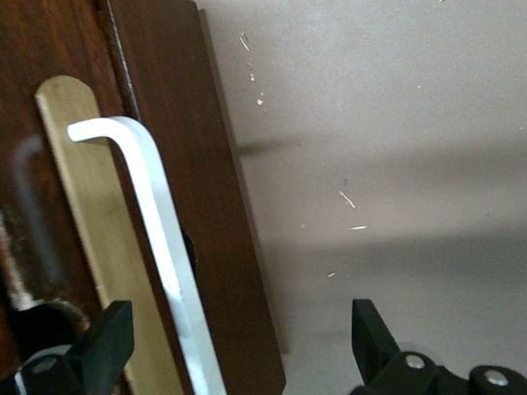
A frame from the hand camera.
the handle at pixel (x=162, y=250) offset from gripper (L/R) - 3.2 centimetres left
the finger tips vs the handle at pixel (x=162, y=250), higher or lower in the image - lower
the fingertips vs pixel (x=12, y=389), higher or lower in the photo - higher
